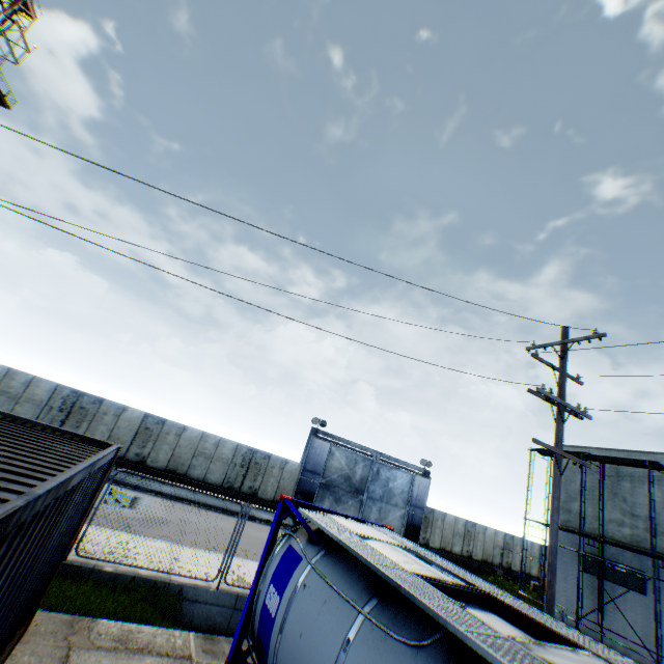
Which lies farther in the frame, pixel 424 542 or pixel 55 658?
pixel 424 542

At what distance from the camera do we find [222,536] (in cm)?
1433

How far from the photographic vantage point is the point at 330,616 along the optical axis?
14.3 feet

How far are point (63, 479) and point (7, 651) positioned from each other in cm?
397

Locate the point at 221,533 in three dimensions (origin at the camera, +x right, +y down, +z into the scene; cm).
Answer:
(-490, 894, 1471)

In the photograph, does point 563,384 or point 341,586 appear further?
point 563,384

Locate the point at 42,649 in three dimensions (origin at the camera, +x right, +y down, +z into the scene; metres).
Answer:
(-4.53, 4.96, 5.18)

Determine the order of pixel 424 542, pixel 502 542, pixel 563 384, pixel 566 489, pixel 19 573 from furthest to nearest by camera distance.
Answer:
pixel 502 542 > pixel 424 542 > pixel 566 489 > pixel 563 384 > pixel 19 573

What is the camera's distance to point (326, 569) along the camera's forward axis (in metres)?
5.13

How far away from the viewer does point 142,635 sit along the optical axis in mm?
6270

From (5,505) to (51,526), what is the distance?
2.14 metres

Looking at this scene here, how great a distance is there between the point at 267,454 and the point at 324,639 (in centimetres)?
2013

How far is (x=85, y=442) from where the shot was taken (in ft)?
20.4

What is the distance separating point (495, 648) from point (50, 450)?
5.67m

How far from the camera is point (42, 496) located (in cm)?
264

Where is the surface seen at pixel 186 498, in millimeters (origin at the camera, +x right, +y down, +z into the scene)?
(-7965, 9099, 18141)

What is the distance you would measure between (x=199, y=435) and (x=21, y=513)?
21.2 metres

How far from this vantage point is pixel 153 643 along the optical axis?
6141mm

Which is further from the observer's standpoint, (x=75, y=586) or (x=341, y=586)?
(x=75, y=586)

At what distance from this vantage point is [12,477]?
309cm

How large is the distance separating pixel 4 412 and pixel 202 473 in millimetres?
17497

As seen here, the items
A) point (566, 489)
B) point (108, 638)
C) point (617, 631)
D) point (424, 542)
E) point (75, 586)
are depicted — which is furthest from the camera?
point (424, 542)

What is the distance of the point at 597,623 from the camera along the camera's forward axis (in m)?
17.0
